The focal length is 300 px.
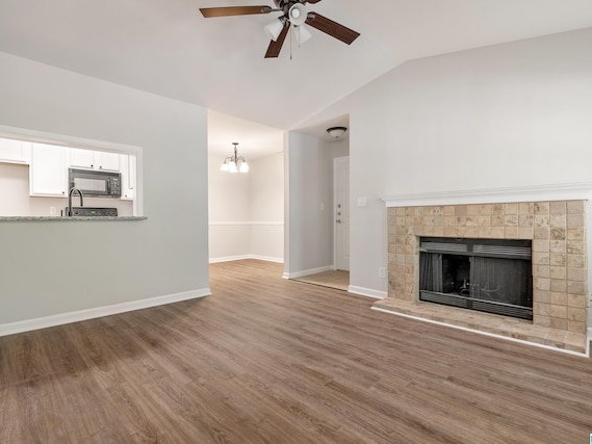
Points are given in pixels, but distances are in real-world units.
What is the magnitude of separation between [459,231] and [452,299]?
2.56ft

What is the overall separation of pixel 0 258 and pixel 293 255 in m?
3.71

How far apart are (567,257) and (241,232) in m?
6.36

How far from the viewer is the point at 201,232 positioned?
13.1ft

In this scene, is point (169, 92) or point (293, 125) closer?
point (169, 92)

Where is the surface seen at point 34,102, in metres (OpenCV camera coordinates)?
(-2.50, -1.14, 2.72)

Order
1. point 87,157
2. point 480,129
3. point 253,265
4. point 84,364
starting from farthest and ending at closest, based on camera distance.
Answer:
point 253,265
point 87,157
point 480,129
point 84,364

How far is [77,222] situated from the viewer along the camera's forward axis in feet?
9.76

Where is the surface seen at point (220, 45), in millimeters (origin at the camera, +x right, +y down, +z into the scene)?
(-774, -1791, 2964)

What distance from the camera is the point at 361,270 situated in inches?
162

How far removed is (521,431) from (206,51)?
3754mm

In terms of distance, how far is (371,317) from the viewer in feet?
10.4

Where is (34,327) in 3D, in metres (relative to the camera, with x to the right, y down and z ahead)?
(-2.49, 1.00, 2.71)

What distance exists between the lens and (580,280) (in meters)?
2.62

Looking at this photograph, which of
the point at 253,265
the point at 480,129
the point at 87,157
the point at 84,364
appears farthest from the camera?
the point at 253,265

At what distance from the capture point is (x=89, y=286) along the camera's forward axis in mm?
3047

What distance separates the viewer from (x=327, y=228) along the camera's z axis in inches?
232

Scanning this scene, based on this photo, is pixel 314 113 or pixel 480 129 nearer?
pixel 480 129

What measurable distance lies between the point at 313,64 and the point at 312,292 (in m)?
2.95

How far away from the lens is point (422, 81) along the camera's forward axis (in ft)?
11.8

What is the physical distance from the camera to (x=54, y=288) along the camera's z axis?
9.26 feet

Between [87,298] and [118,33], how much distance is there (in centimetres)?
261

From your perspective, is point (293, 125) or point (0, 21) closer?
point (0, 21)
